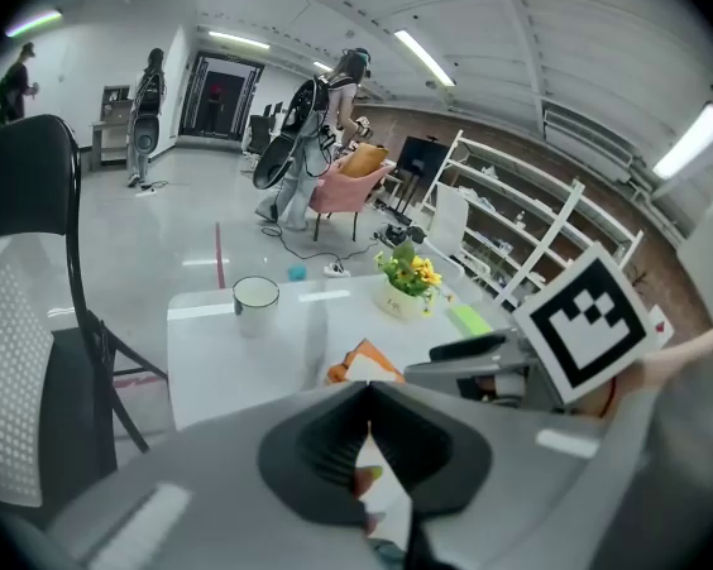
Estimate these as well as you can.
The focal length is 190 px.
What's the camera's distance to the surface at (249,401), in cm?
About 24.5cm.

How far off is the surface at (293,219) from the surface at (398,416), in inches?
Estimated: 71.1in.

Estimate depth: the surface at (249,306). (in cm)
I'd say 27.2cm.

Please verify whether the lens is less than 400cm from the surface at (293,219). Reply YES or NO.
YES

